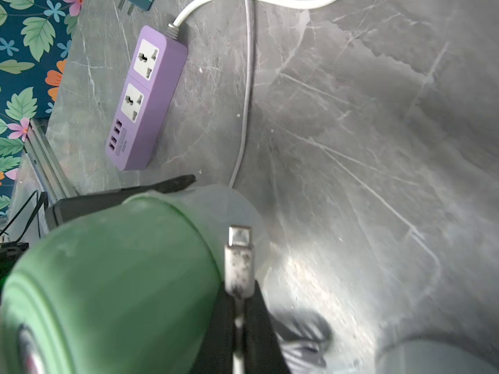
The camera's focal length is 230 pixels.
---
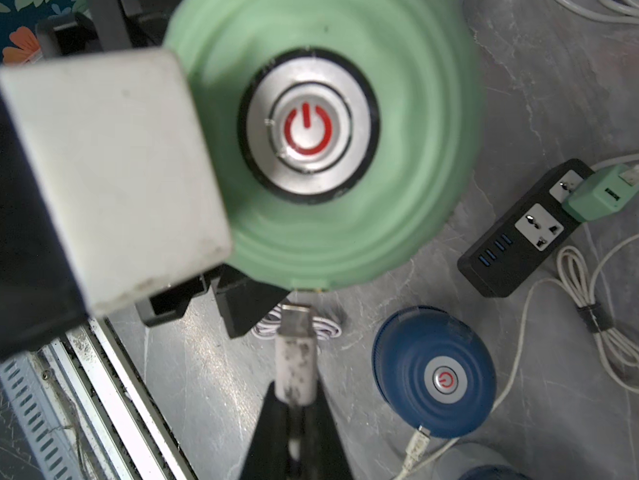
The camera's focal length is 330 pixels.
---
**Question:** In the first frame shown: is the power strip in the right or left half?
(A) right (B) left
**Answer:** (B)

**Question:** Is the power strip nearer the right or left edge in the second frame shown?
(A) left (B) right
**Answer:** (B)

